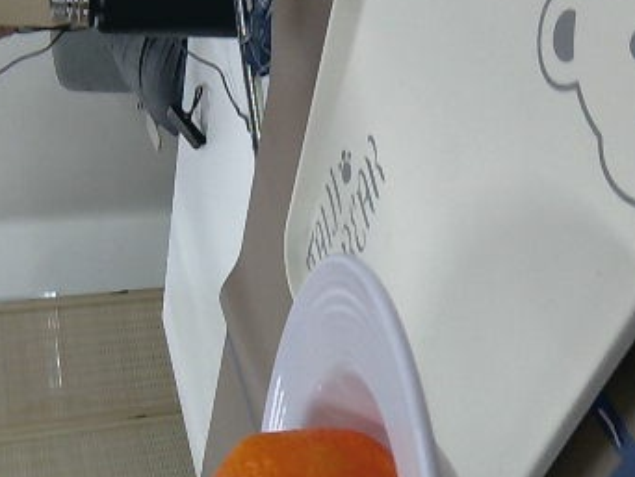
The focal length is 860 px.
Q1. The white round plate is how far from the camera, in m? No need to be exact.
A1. around 0.17 metres

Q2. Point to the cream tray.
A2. x=515, y=173

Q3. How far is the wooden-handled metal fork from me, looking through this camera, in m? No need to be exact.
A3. no wooden-handled metal fork visible

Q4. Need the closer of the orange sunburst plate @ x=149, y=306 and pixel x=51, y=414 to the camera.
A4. no orange sunburst plate visible

